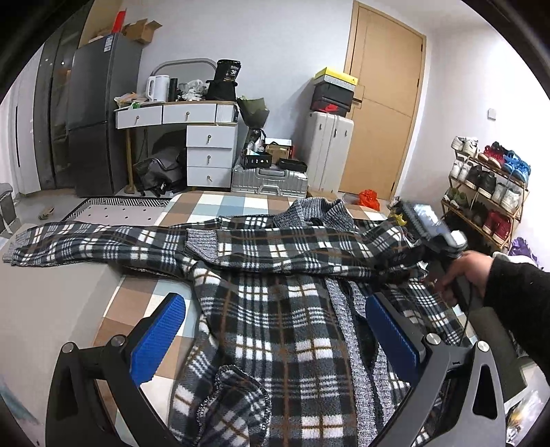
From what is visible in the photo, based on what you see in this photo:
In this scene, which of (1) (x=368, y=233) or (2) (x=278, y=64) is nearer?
(1) (x=368, y=233)

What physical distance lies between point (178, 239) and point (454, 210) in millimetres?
1653

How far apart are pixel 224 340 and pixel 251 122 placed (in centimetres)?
150.0

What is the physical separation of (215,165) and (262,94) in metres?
0.748

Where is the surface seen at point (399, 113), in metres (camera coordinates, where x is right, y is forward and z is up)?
(1.240, 1.572, 1.199)

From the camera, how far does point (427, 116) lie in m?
1.461

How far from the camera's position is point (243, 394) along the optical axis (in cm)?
16.2

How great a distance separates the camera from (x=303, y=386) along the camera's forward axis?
0.609ft

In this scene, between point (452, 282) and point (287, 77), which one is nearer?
point (452, 282)

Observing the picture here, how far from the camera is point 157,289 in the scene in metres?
0.271

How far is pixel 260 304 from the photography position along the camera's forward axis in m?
0.281

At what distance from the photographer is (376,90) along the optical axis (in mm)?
1451

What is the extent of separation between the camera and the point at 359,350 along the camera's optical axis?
0.749ft

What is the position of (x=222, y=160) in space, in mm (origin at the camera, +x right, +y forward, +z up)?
(-350, 1344, 503)

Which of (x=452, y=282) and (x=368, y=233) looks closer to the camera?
(x=452, y=282)

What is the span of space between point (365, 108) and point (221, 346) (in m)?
2.075

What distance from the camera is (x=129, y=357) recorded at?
5.4 cm

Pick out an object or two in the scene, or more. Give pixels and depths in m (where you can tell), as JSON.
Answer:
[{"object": "checkered mat", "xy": [220, 203], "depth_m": 0.535}, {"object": "wooden door", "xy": [381, 103], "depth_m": 1.524}, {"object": "shoe rack", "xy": [488, 185]}, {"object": "fridge", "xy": [99, 113]}]
